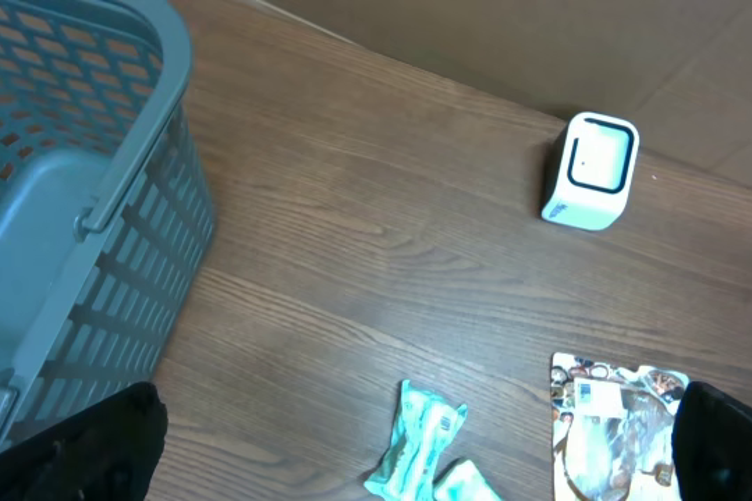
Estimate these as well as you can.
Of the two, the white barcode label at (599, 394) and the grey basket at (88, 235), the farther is the white barcode label.
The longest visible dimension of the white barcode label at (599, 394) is 2.2 inches.
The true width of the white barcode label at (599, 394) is 1.6 inches.
